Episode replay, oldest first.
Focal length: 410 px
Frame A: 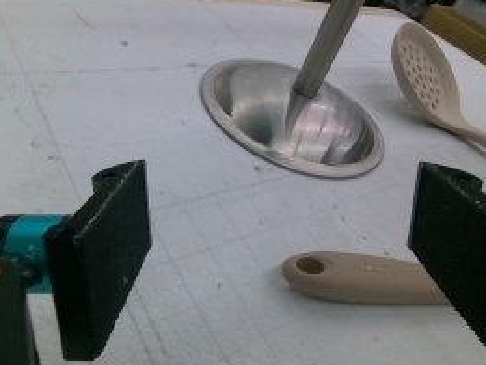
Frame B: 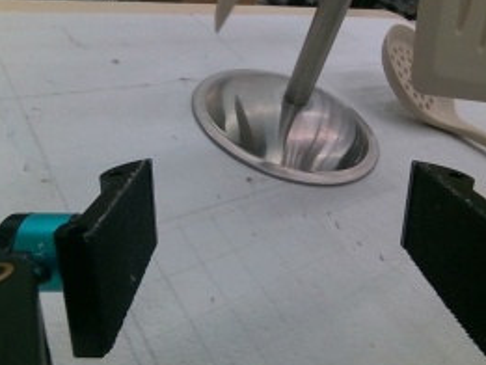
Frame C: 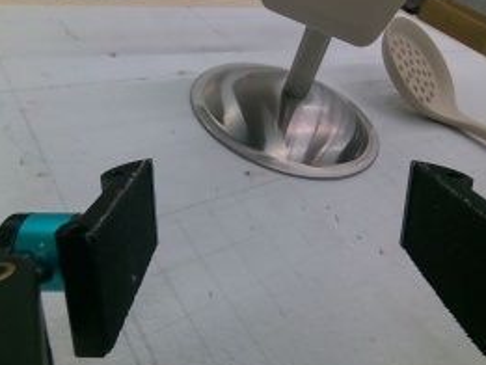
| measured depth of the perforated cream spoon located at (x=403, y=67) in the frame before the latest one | 37.1 cm |
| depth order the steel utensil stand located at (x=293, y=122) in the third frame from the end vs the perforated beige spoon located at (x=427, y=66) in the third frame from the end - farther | the perforated beige spoon |
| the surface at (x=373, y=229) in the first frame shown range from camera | 24.3 cm |
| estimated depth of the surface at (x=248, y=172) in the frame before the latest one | 25.8 cm |
